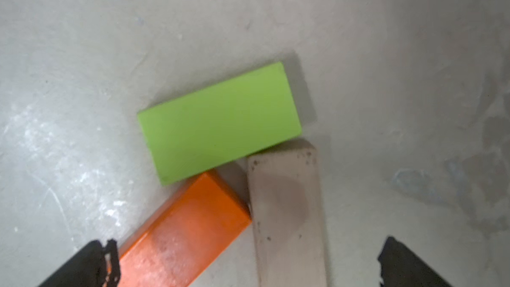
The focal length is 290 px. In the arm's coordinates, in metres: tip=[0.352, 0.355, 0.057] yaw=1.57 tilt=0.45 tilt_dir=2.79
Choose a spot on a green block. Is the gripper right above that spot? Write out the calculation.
Green block: pixel (214, 126)
Where the gripper would land: (237, 228)
Gap right in the picture ≈ -0.010 m
Gap up in the picture ≈ 0.041 m
Picture right, in the arm's axes = (cos(yaw), sin(yaw)) = (cos(1.57), sin(1.57)) = (0.001, 1.000)
Picture up, in the arm's axes = (-sin(yaw), cos(yaw)) = (-1.000, 0.001)
Move = gap right * picture right + gap up * picture up = -0.010 * (0.001, 1.000) + 0.041 * (-1.000, 0.001) = (-0.041, -0.010) m
Goal = tip + move = (0.352, 0.355) + (-0.041, -0.010) = (0.311, 0.345) m
Length of the move = sqrt((-0.041)^2 + (-0.010)^2) = 0.042 m
Lined up (within 0.02 m)? 0.042 >= 0.02, so no
